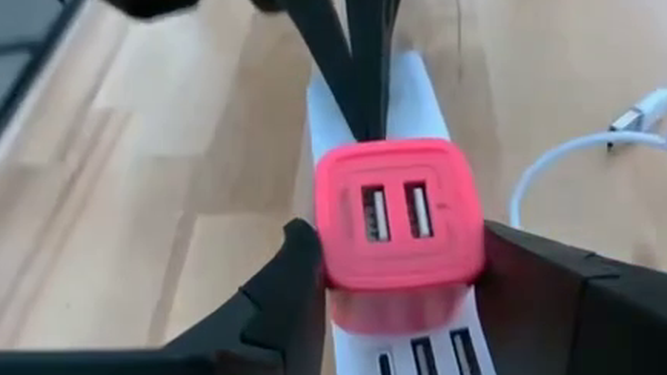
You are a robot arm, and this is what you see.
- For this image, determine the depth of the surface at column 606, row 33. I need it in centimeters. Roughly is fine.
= 21
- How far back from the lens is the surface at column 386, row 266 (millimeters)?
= 94
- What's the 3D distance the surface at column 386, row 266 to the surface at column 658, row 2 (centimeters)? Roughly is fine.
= 20
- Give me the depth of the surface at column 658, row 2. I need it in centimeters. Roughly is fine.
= 21
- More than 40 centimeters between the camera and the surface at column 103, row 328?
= No
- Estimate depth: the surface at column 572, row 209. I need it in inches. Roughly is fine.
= 6
